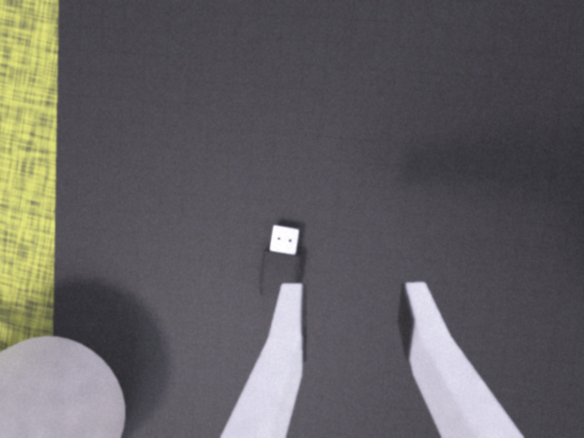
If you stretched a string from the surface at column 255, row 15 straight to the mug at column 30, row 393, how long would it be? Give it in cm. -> 18.9
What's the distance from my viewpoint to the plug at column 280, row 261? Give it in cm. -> 21.2
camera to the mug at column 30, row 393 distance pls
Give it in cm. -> 19.5
